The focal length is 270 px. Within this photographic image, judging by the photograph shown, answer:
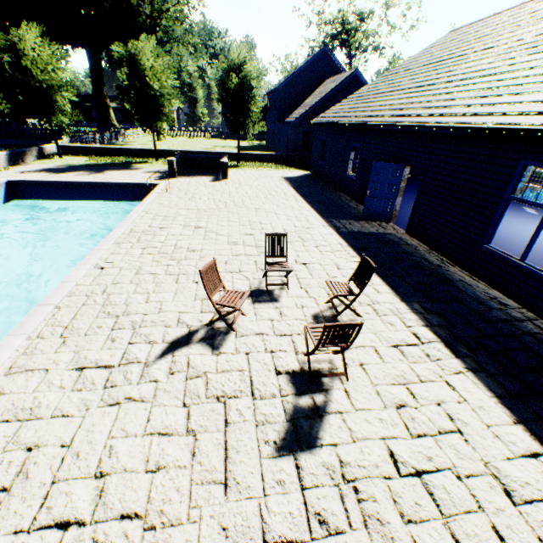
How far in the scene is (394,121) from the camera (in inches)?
398

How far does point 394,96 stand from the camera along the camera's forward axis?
1220 centimetres

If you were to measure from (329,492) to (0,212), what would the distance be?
60.0 feet

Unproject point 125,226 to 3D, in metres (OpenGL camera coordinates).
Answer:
(-4.81, 1.49, -8.91)

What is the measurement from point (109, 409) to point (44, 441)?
65 centimetres

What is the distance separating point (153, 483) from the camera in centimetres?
278

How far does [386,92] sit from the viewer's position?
1327 cm

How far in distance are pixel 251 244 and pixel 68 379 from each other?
550cm

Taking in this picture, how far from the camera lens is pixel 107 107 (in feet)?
151

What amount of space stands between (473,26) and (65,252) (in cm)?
2087

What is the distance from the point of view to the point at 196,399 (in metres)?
3.64

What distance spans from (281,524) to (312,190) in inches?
588

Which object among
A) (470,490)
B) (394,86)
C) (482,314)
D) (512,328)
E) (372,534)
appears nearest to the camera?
(372,534)

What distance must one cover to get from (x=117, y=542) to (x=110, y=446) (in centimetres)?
92

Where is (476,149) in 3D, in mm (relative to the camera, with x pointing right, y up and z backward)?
(5292, 3144, -7012)

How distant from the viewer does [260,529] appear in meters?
2.51

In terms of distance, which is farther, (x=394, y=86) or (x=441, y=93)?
(x=394, y=86)

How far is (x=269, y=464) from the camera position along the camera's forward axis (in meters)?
2.99

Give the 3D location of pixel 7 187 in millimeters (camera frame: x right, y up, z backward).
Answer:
(-13476, 4261, -13844)

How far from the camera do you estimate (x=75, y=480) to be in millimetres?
2768

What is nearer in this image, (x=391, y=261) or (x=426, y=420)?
(x=426, y=420)

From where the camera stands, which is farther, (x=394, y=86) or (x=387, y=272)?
(x=394, y=86)

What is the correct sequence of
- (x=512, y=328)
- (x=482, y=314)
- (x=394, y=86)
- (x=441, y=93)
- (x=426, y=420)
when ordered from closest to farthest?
(x=426, y=420)
(x=512, y=328)
(x=482, y=314)
(x=441, y=93)
(x=394, y=86)
